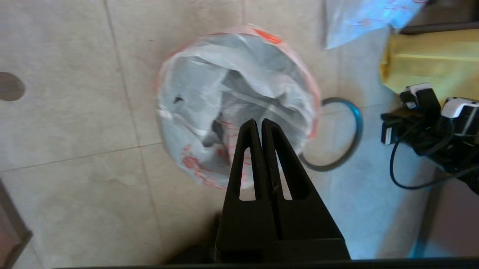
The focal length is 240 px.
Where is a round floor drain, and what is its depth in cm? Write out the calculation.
Pixel: (12, 88)
Edge pixels: (12, 74), (12, 100)
Apparent size = 100 - 74 = 26 px
Real size: about 5.6 cm
Depth = focal length * real size / apparent size = 240 * 5.6 / 26 = 51.7 cm
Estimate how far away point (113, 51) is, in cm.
54.7
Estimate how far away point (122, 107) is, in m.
0.59
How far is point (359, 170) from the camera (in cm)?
91.6
